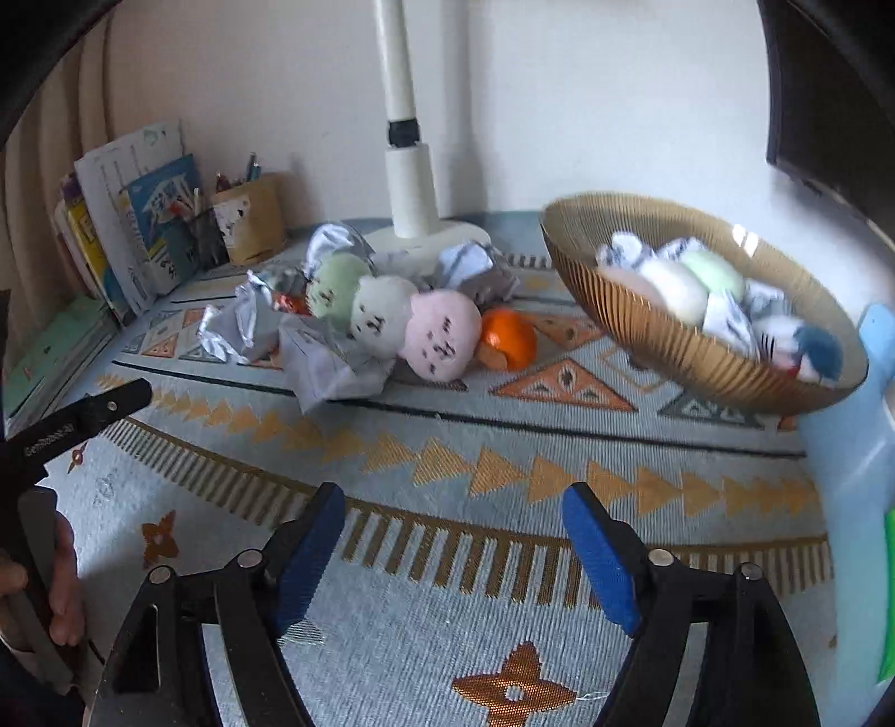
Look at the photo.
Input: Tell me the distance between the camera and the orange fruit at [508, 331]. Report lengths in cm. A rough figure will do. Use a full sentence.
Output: From the lens, the orange fruit at [508, 331] is about 19 cm away.
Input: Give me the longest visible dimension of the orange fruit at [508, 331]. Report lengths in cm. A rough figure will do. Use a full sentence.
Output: The true length of the orange fruit at [508, 331], not its pixel size, is 4 cm.
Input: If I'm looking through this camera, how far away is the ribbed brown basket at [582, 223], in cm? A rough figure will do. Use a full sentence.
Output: The ribbed brown basket at [582, 223] sits 25 cm from the camera.
